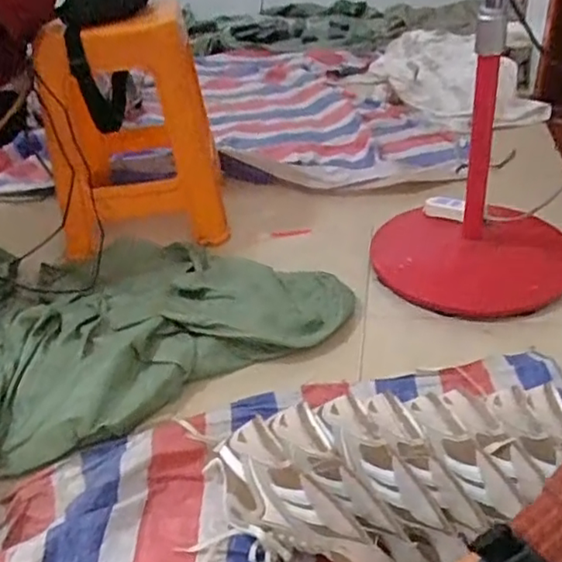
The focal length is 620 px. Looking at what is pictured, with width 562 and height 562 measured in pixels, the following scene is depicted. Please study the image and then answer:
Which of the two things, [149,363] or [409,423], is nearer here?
[409,423]

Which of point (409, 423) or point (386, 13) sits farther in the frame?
point (386, 13)

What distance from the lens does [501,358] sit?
1002mm

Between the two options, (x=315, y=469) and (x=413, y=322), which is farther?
(x=413, y=322)

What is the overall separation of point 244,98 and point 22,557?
1.594 m

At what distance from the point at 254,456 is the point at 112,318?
1.866ft

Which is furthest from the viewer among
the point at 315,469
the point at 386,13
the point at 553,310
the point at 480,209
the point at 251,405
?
the point at 386,13

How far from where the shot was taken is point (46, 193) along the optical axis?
5.257 ft

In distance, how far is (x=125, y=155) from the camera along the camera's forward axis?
1.419m

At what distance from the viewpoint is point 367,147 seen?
1.623 m

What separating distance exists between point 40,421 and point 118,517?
0.217m

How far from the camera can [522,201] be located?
195.5cm

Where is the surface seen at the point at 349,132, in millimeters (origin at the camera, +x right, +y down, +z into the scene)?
(188, -409, 1722)

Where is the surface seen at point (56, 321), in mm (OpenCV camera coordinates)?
(-406, 73, 1111)

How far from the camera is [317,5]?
2411 millimetres

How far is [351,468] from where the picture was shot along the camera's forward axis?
72.4 centimetres

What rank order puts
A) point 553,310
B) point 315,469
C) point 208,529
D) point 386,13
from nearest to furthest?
1. point 315,469
2. point 208,529
3. point 553,310
4. point 386,13

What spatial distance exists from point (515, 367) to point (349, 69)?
1.348 m

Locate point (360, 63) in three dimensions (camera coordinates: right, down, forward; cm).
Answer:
(26.1, -71.2, 204.2)

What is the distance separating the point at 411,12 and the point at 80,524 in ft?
6.300

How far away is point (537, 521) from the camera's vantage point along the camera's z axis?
1.142 ft

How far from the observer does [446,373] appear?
983 millimetres

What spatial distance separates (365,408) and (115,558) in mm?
365
